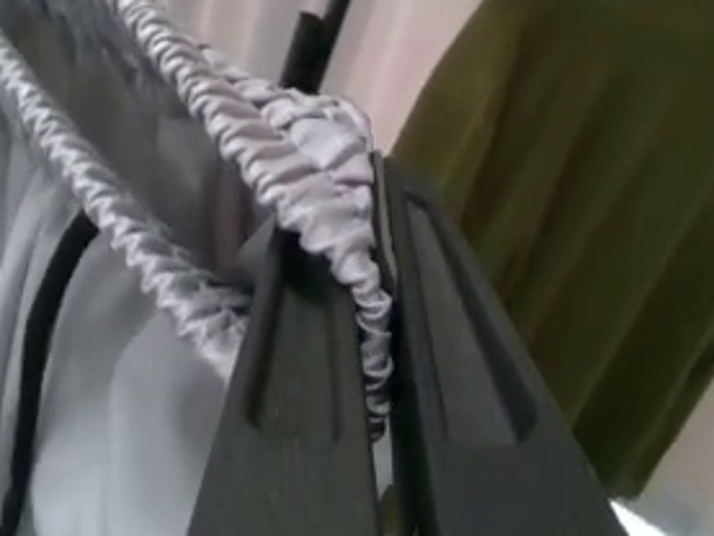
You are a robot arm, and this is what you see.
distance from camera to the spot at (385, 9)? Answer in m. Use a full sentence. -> From the viewpoint of this photo, the spot at (385, 9) is 1.621 metres away.
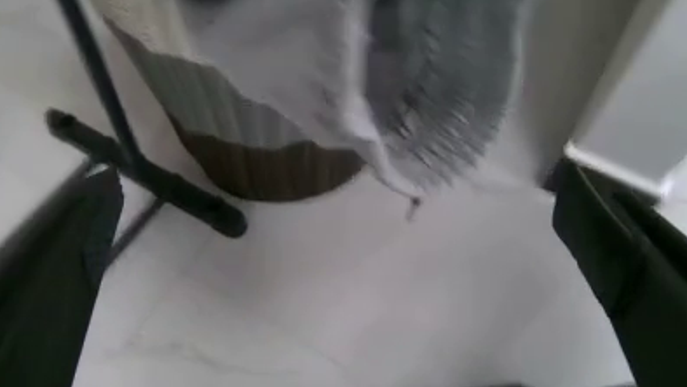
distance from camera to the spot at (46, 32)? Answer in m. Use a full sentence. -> From the viewpoint of this photo, the spot at (46, 32) is 1.066 metres away.
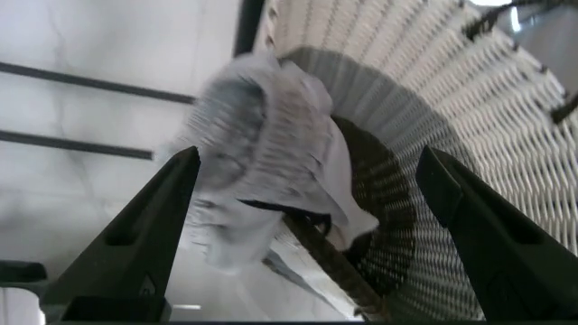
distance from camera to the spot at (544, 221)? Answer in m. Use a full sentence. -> From the viewpoint of this photo, the spot at (544, 221) is 0.353 metres away.
